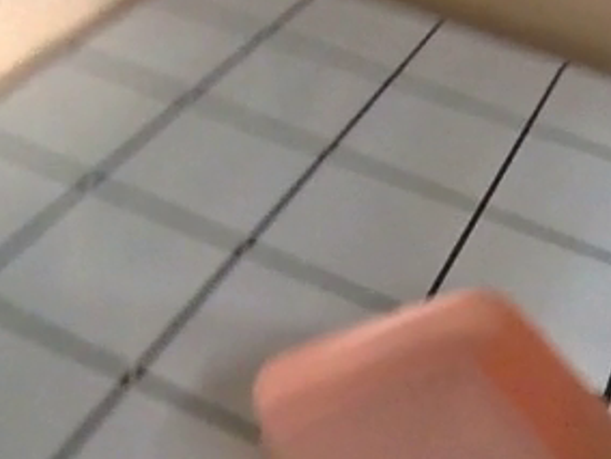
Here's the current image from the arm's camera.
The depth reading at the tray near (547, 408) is 0.365 m.
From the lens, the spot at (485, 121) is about 0.561 m away.
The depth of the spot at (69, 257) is 0.443 m.
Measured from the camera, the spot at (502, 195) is 0.506 m away.
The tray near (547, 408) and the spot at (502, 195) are 0.172 m apart.
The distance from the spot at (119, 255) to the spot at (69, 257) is 0.024 m.
